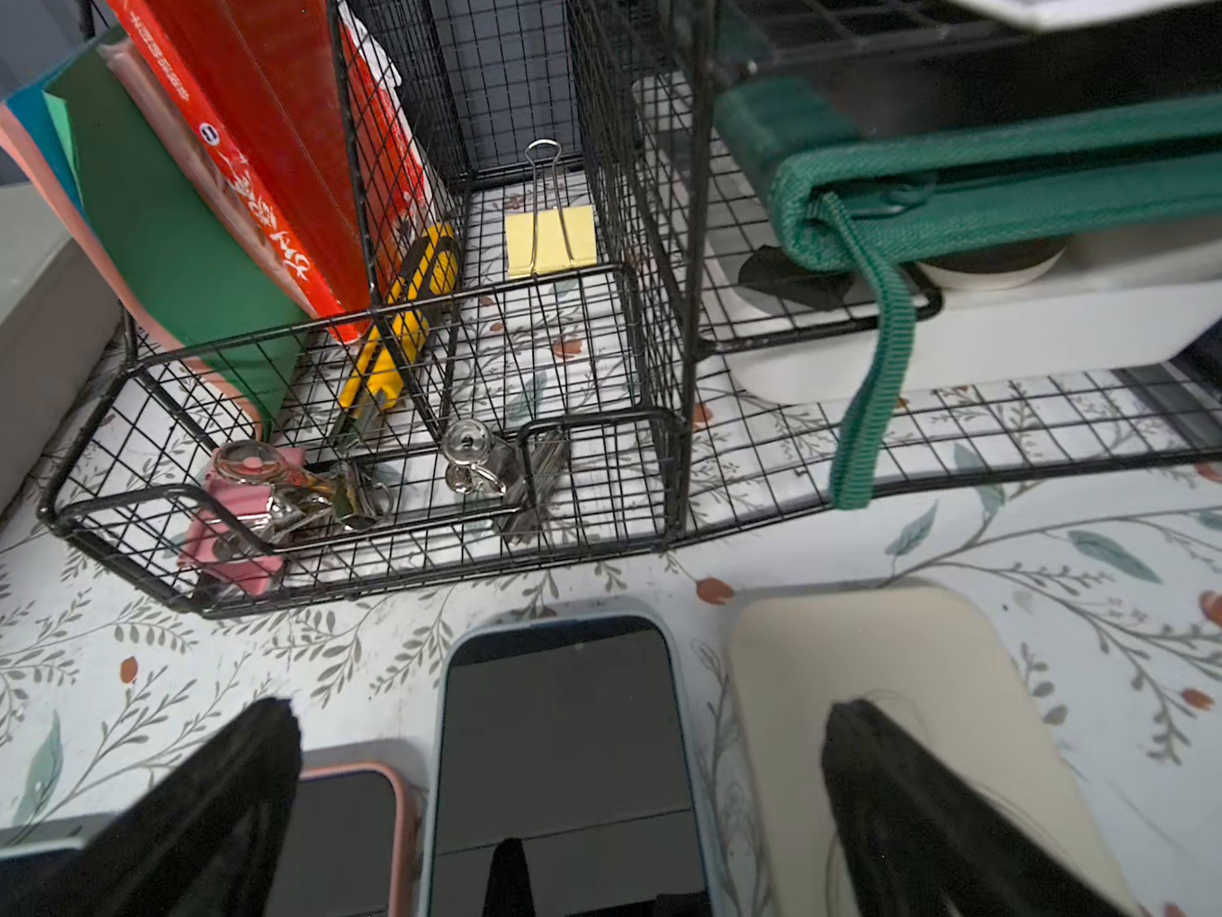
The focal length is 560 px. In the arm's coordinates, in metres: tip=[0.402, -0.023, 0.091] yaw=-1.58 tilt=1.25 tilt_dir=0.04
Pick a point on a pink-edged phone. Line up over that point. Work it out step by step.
Pink-edged phone: pixel (347, 835)
Spot straight below the gripper: (607, 827)
Error right in the picture: about -0.072 m
Error up in the picture: about -0.001 m
Picture right, in the arm's axes = (cos(yaw), sin(yaw)) = (cos(-1.58), sin(-1.58)) = (-0.009, -1.000)
Picture up, in the arm's axes = (-sin(yaw), cos(yaw)) = (1.000, -0.009)
Move = error right * picture right + error up * picture up = -0.072 * (-0.009, -1.000) + (-0.001) * (1.000, -0.009) = (0.000, 0.072) m
Goal = tip + move = (0.402, -0.023) + (0.000, 0.072) = (0.402, 0.049) m
Length of the move = sqrt(0.000^2 + 0.072^2) = 0.072 m
Lined up before the move (within 0.02 m)? 0.072 >= 0.02, so no
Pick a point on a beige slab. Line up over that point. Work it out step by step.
Beige slab: pixel (897, 662)
Spot straight below the gripper: (607, 827)
Error right in the picture: about 0.088 m
Error up in the picture: about 0.037 m
Picture right, in the arm's axes = (cos(yaw), sin(yaw)) = (cos(-1.58), sin(-1.58)) = (-0.009, -1.000)
Picture up, in the arm's axes = (-sin(yaw), cos(yaw)) = (1.000, -0.009)
Move = error right * picture right + error up * picture up = 0.088 * (-0.009, -1.000) + 0.037 * (1.000, -0.009) = (0.036, -0.088) m
Goal = tip + move = (0.402, -0.023) + (0.036, -0.088) = (0.438, -0.111) m
Length of the move = sqrt(0.036^2 + (-0.088)^2) = 0.095 m
Lined up before the move (within 0.02 m)? 0.095 >= 0.02, so no
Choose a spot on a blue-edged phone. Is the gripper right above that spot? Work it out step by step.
Blue-edged phone: pixel (561, 749)
Spot straight below the gripper: (607, 827)
Error right in the picture: about -0.013 m
Error up in the picture: about 0.017 m
Picture right, in the arm's axes = (cos(yaw), sin(yaw)) = (cos(-1.58), sin(-1.58)) = (-0.009, -1.000)
Picture up, in the arm's axes = (-sin(yaw), cos(yaw)) = (1.000, -0.009)
Move = error right * picture right + error up * picture up = -0.013 * (-0.009, -1.000) + 0.017 * (1.000, -0.009) = (0.017, 0.013) m
Goal = tip + move = (0.402, -0.023) + (0.017, 0.013) = (0.419, -0.010) m
Length of the move = sqrt(0.017^2 + 0.013^2) = 0.021 m
Lined up (within 0.02 m)? 0.021 >= 0.02, so no
